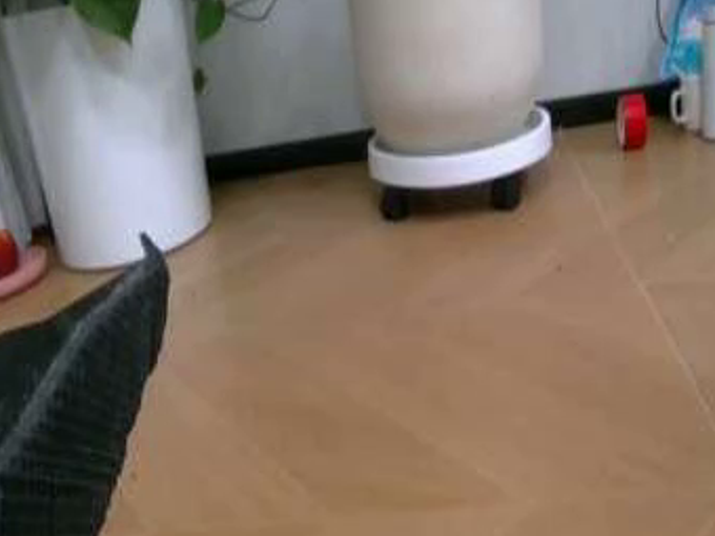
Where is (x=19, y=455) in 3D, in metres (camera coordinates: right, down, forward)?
(-0.037, 0.016, 0.077)

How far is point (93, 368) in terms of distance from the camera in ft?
0.31

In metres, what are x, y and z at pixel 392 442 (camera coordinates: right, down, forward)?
(0.043, 0.155, 0.804)

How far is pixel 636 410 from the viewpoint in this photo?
2.501 feet

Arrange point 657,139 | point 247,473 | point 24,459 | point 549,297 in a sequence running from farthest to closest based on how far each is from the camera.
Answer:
point 657,139
point 549,297
point 247,473
point 24,459

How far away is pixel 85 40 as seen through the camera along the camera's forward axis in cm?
134.9

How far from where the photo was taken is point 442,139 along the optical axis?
1307mm

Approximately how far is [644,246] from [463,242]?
1.045 feet

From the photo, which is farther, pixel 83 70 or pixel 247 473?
pixel 83 70

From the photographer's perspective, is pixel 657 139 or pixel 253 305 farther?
pixel 657 139

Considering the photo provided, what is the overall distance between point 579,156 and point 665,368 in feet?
2.68

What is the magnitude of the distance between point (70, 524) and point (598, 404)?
2.534 ft

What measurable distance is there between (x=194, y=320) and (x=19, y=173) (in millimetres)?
813

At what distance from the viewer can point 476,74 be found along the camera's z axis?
1.26 meters

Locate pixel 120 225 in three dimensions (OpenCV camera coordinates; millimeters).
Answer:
(-493, -66, 1452)

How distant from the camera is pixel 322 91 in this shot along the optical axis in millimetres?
1852

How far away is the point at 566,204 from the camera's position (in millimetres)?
1331

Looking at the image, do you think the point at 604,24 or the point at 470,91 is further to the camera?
the point at 604,24

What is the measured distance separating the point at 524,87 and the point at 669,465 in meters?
0.76

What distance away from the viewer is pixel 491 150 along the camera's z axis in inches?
51.40

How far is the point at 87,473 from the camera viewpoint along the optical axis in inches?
3.65

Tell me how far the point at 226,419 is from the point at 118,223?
2.179 feet

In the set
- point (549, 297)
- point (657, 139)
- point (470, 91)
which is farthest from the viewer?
point (657, 139)
